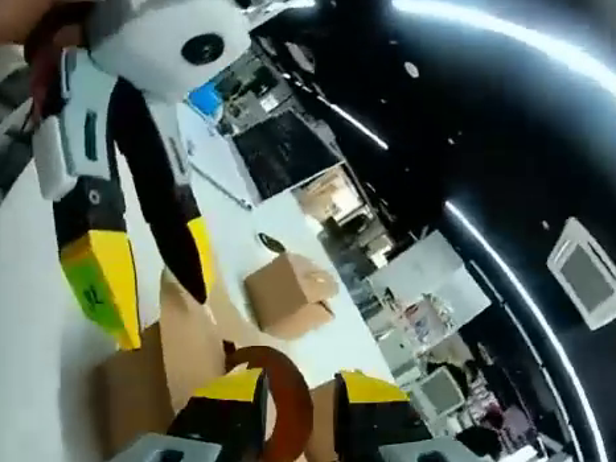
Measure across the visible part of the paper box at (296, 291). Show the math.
Real size ≈ 12.6 cm
Endpoints: (255, 313), (329, 275)
Apparent size = √((329 − 255)² + (313 − 275)²) = 83 px
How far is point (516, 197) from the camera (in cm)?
236.1
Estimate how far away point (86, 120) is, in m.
0.083
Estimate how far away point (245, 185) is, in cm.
71.3
